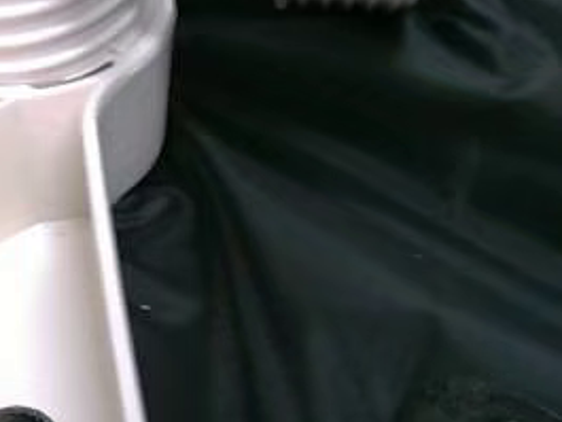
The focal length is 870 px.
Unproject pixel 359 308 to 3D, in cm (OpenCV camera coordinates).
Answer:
(1.4, 1.8, 16.0)

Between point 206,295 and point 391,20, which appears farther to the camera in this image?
point 391,20

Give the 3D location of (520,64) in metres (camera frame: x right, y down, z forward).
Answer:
(0.054, -0.033, 0.214)

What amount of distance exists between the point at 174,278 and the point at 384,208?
0.04 m

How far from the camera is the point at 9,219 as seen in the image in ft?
0.52

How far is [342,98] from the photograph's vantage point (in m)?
0.20

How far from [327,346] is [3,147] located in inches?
2.65

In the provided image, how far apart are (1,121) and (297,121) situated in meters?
0.07

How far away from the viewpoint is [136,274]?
16.3 cm

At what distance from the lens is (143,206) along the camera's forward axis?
174mm

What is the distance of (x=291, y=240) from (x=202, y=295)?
0.02 metres

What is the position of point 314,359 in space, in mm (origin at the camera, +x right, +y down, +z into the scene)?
(6, 26, 151)

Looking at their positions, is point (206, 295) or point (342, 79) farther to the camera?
point (342, 79)

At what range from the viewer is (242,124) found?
18.8 centimetres

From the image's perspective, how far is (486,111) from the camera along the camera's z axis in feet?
0.66

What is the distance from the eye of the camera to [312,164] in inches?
7.22

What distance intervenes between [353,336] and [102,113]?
0.196 feet

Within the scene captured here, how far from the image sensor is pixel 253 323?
15.5 cm

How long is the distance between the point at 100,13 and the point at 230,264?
0.167 feet

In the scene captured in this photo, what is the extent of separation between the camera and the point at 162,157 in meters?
0.18
